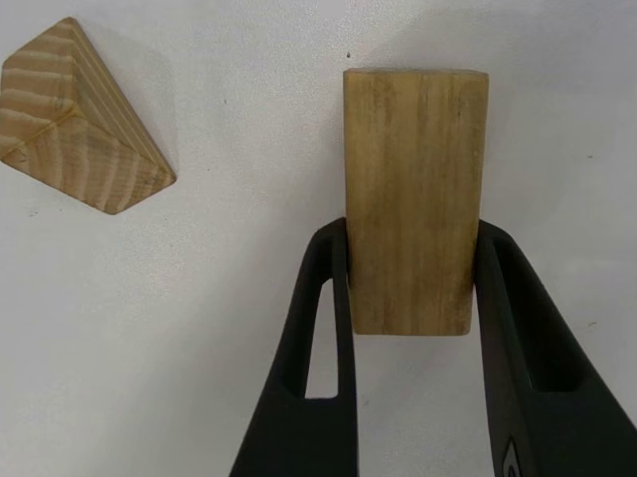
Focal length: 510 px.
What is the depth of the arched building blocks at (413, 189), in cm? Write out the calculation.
Real span ≈ 6.0 cm
Edges: (411, 335), (416, 70)
Span in pixels = sqrt((416 - 411)^2 + (335 - 70)^2) = 265 px
Depth = focal length * real span / span in pixels = 510 * 6.0 / 265 = 11.5 cm
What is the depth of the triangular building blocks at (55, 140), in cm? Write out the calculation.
Real span ≈ 3.2 cm
Edges: (14, 168), (125, 96)
Span in pixels = sqrt((125 - 14)^2 + (168 - 96)^2) = 132 px
Depth = focal length * real span / span in pixels = 510 * 3.2 / 132 = 12.4 cm
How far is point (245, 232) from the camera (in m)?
0.149
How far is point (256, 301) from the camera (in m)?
0.157
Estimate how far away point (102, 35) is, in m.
0.131
